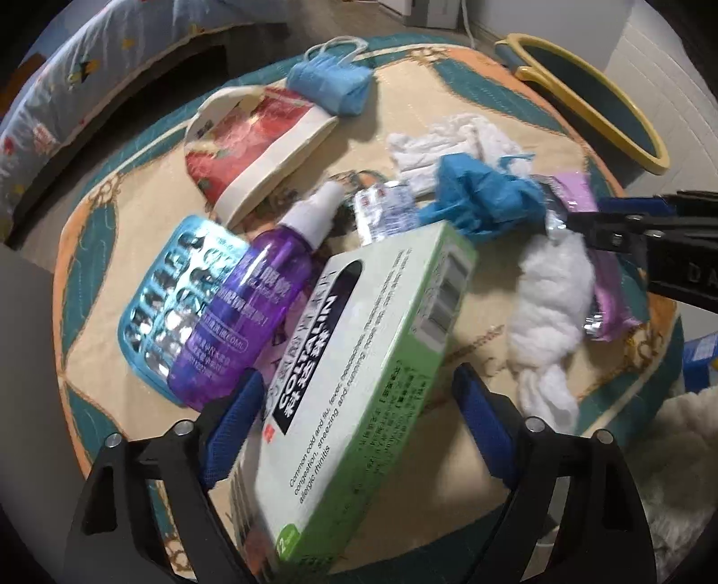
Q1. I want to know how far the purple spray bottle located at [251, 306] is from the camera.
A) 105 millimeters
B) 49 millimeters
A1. A

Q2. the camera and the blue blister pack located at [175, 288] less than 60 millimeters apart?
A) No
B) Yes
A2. A

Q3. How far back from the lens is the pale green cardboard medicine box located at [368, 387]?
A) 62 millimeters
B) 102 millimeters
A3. A

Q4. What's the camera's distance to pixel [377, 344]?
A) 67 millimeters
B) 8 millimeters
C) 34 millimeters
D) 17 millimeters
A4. A

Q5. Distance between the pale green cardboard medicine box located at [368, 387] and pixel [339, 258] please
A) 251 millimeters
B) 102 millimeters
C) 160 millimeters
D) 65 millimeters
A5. D

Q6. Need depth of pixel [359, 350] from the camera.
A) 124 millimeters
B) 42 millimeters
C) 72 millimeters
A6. C

